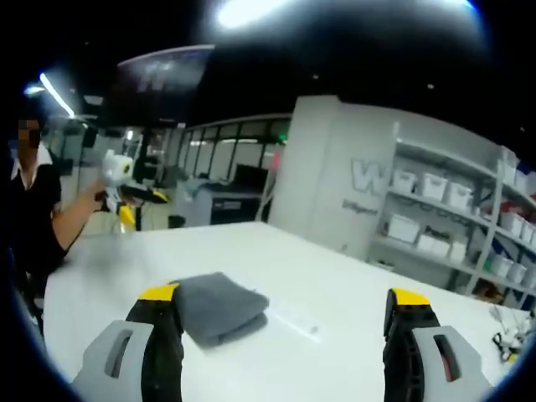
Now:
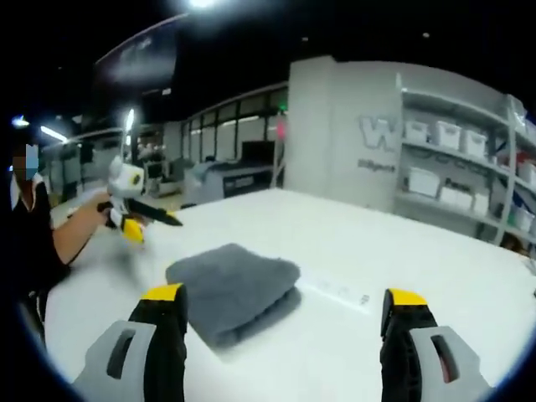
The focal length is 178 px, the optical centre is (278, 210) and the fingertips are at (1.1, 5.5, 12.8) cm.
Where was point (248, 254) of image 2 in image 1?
[231, 282]
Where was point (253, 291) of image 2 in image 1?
[233, 310]
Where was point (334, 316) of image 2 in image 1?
[289, 337]
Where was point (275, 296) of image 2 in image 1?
[249, 316]
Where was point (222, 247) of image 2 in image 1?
[210, 274]
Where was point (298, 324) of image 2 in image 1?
[262, 339]
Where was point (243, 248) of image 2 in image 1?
[227, 277]
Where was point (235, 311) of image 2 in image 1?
[220, 322]
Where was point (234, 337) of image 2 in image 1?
[217, 341]
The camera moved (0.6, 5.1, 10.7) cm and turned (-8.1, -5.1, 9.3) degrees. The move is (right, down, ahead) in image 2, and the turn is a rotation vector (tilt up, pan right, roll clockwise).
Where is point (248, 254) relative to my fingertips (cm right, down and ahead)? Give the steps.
In image 1: (231, 282)
Lens distortion: too large to triangulate
Estimated depth: about 33.2 cm
Right of the camera: about -5.7 cm
Down from the camera: about 8.5 cm
From the fingertips = (right, down, depth) - fingertips = (-5.7, 8.5, 33.2) - (1.1, 5.5, 12.8) = (-6.8, 3.0, 20.4) cm
If I closed now, would that point be between the fingertips? no
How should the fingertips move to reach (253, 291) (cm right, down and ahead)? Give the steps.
In image 1: (233, 310)
Lens distortion: too large to triangulate
Estimated depth: about 25.3 cm
Right of the camera: about -3.8 cm
Down from the camera: about 12.7 cm
From the fingertips = (right, down, depth) - fingertips = (-3.8, 12.7, 25.3) - (1.1, 5.5, 12.8) = (-4.9, 7.2, 12.5) cm
If I closed now, would that point be between the fingertips? no
